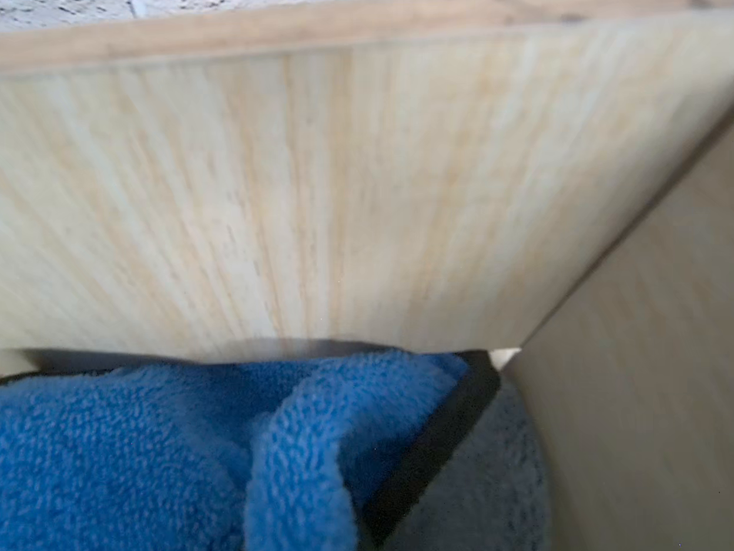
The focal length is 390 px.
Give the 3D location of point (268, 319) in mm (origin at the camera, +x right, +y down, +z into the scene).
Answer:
(-25, 10, 94)

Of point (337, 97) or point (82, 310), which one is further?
point (82, 310)

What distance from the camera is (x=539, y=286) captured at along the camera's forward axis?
0.307ft

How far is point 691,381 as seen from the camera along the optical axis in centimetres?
7.0

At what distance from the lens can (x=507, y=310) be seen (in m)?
0.102

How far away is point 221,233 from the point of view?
68mm

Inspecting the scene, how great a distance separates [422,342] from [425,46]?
0.262 feet

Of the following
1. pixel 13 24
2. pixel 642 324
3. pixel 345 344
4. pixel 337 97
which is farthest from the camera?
pixel 13 24

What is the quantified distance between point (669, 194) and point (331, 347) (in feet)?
0.253

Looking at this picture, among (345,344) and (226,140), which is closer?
(226,140)

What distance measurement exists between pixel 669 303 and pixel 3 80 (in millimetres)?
101

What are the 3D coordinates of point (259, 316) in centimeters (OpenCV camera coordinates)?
(-2.6, 0.9, 9.2)

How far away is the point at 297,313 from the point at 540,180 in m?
0.056

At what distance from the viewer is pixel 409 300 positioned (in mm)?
94

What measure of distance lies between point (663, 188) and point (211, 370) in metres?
0.107

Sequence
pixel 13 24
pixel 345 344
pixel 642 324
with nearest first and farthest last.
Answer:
pixel 642 324 → pixel 345 344 → pixel 13 24

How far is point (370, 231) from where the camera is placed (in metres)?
0.072

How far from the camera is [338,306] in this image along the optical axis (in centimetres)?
9.3

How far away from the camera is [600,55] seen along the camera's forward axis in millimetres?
51

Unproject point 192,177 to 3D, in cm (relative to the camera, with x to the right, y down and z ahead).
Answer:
(-2.8, -1.4, 5.7)

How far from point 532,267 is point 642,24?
0.045m

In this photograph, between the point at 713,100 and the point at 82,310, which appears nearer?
the point at 713,100

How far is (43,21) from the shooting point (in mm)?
243
